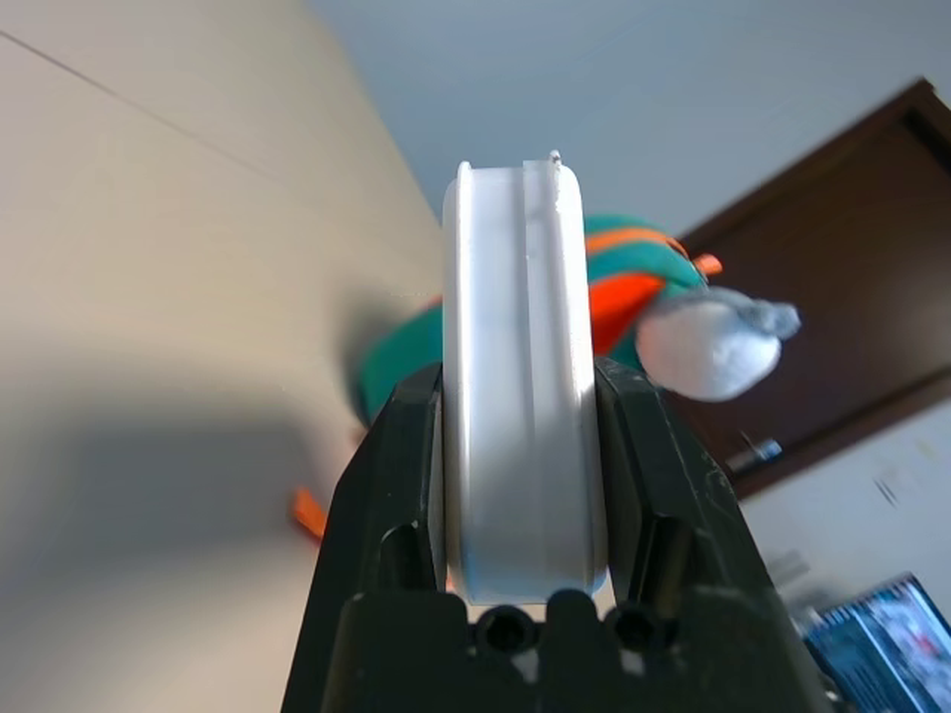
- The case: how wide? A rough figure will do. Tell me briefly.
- About 28 mm.
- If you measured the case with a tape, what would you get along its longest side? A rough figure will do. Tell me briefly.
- About 86 mm.
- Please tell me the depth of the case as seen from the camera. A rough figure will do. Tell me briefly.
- Close to 109 mm.
